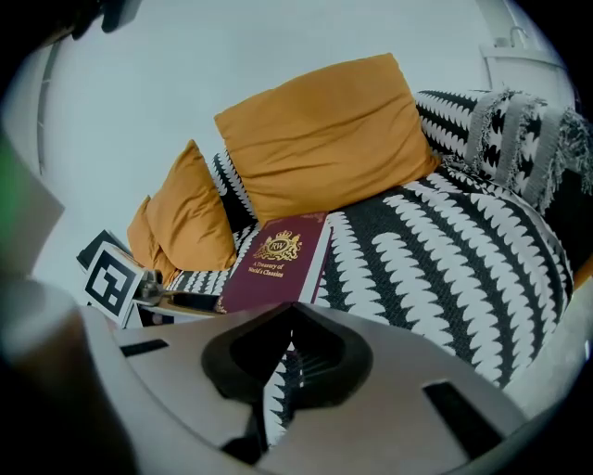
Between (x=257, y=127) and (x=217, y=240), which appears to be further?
(x=217, y=240)

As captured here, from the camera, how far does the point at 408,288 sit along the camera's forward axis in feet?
0.433

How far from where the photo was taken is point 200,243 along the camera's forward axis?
0.332 metres

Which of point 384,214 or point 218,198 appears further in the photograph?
point 218,198

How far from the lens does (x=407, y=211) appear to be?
0.202 metres

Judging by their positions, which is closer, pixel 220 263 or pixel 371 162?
pixel 371 162

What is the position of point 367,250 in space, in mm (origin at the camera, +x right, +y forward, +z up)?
(111, 199, -24)

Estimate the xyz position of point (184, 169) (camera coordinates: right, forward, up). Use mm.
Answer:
(-285, 283, 167)

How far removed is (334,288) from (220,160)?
527mm

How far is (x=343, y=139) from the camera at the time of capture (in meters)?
0.244

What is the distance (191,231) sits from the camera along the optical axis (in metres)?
0.330

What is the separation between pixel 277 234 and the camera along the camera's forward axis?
0.852ft

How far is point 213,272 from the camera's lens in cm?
39.5

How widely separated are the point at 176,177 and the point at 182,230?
148 millimetres

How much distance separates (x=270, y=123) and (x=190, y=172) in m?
0.234

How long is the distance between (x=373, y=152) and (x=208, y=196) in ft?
1.347

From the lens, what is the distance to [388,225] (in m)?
0.205

